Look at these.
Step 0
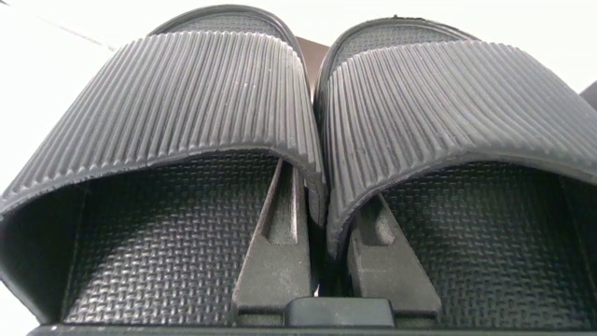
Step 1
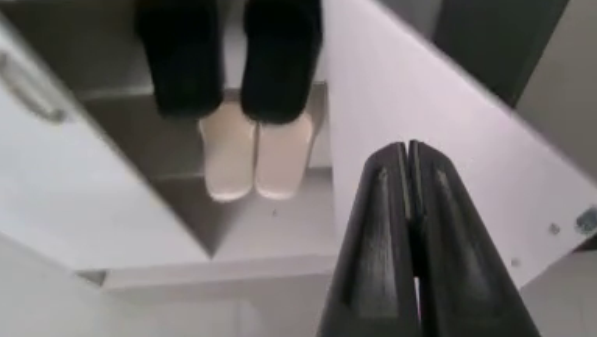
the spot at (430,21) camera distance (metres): 0.874
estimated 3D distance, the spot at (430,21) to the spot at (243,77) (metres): 0.414
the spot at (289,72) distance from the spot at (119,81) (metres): 0.193
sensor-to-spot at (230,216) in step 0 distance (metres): 0.144
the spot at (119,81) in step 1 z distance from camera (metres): 0.616
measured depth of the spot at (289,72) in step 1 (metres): 0.608
